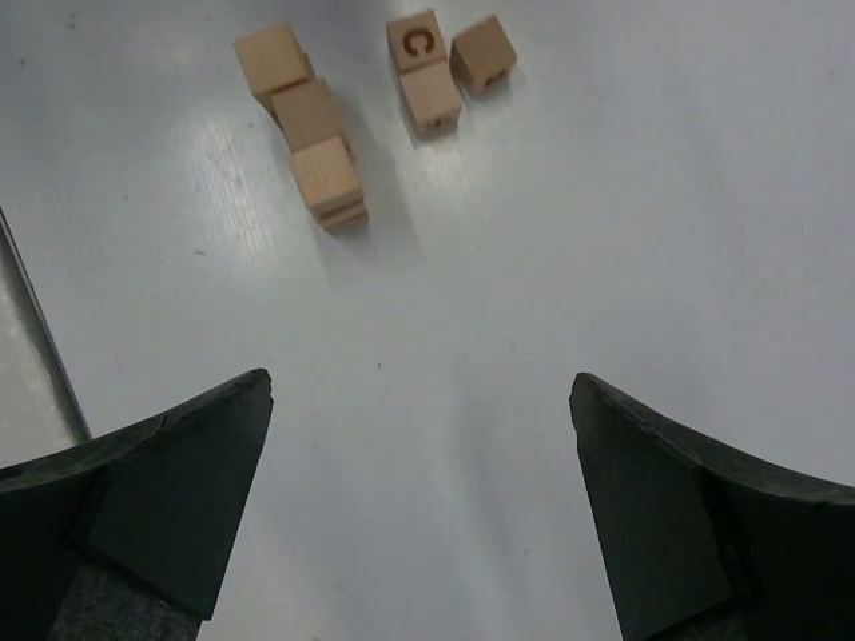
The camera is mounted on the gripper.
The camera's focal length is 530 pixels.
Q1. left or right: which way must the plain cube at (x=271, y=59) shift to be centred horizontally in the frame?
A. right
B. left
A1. A. right

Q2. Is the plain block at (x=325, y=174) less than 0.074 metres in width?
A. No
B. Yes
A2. B. Yes

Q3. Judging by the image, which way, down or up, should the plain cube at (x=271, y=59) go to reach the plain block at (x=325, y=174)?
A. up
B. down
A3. B. down

